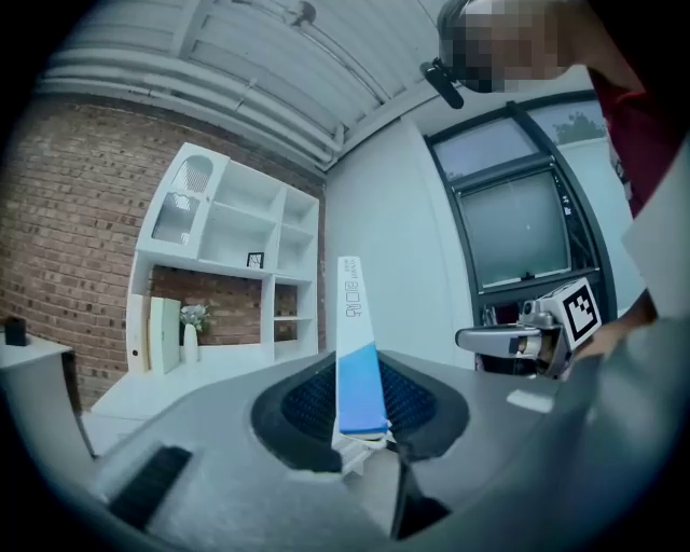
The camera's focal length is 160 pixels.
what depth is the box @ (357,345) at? Seen from the camera, the box @ (357,345) lies at a depth of 9.3 cm.
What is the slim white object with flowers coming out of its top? A vase
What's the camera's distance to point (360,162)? Point (360,162) is at a depth of 142.8 cm.
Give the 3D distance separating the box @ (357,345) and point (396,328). The actual distance between the box @ (357,345) and point (396,328) is close to 97.3 cm.
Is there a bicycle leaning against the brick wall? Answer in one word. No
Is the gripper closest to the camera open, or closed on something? Closed on something
